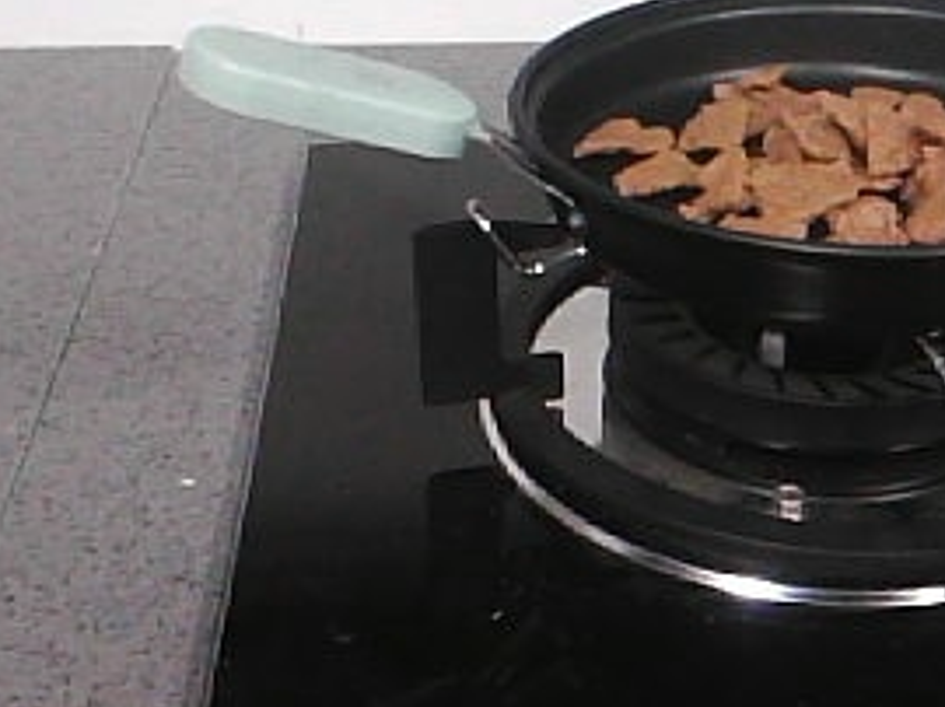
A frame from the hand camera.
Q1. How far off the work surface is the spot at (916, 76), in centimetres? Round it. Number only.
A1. 7

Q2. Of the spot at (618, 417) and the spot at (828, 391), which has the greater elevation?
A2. spot at (828, 391)

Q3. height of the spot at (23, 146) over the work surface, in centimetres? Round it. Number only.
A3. 0

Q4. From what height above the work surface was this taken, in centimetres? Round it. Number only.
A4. 26

